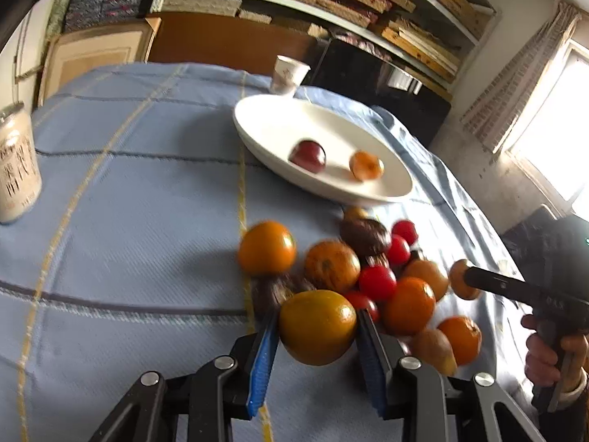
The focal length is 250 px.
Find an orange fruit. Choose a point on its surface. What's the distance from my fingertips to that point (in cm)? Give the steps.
Where the fingertips would meet: pixel (316, 319), depth ≈ 13.1 cm
Orange fruit: pixel (316, 321), depth ≈ 10.2 cm
Ahead = object depth − fingertip depth = 10.2 − 13.1 = -2.9 cm
Right of the fingertips ≈ 0.0 cm
Down from the fingertips ≈ -0.7 cm
Total distance = √(ahead² + right² + down²) = √((-2.9)² + 0.0² + (-0.7)²) = 3.0 cm
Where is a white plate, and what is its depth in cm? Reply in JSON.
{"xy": [271, 123], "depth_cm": 31.8}
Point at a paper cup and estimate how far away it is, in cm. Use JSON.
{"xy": [289, 73], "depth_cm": 41.3}
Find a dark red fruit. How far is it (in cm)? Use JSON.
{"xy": [307, 155], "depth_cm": 23.7}
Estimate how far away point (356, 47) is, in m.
0.964
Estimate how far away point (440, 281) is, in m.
0.203
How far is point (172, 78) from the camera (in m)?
0.348
